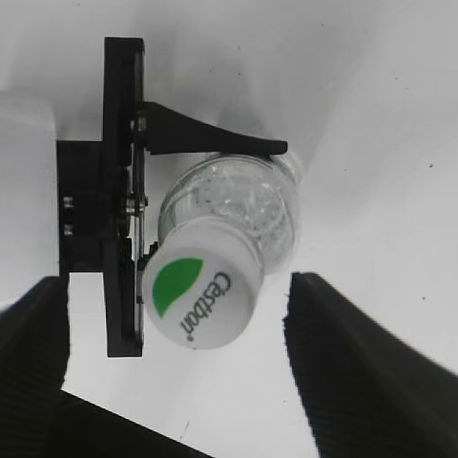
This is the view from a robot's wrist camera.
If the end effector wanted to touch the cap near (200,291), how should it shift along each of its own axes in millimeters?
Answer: 6 millimetres right, 1 millimetre up and 6 millimetres forward in the hand's frame.
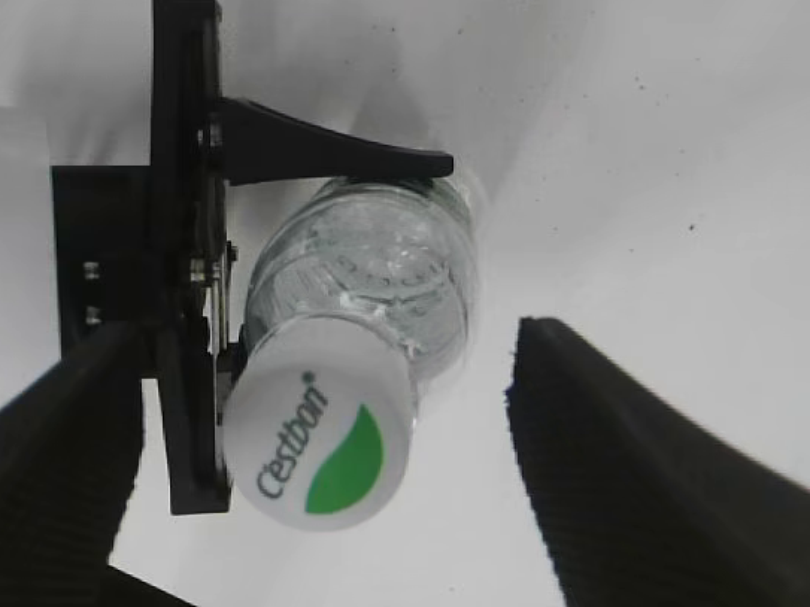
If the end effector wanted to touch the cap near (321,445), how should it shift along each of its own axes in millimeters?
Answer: 1 millimetre left, 8 millimetres down and 8 millimetres back in the hand's frame.
